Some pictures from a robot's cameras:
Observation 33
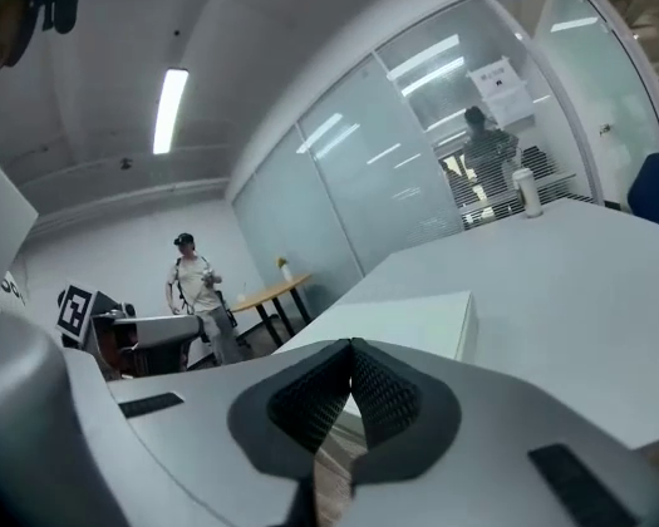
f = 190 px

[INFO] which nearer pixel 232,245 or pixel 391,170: pixel 391,170
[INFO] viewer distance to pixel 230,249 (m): 3.20
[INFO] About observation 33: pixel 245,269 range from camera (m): 3.31
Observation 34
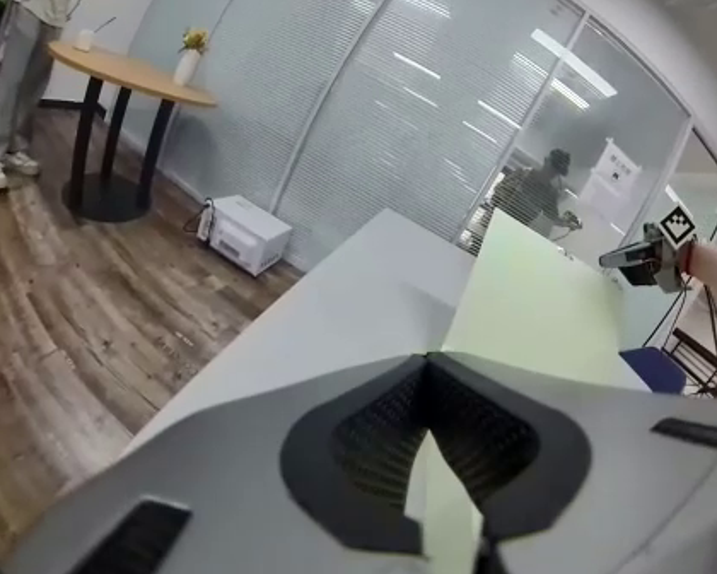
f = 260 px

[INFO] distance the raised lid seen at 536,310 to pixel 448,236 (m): 1.15
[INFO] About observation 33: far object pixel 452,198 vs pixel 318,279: pixel 318,279
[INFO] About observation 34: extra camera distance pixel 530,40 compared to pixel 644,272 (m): 0.48
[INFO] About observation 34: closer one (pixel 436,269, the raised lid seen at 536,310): raised lid seen at 536,310
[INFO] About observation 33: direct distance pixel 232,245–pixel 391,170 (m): 2.92
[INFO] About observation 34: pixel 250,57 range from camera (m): 1.19
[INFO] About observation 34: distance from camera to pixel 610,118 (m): 0.84
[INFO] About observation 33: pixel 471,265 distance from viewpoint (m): 0.47
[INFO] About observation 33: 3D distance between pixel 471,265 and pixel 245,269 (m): 3.42
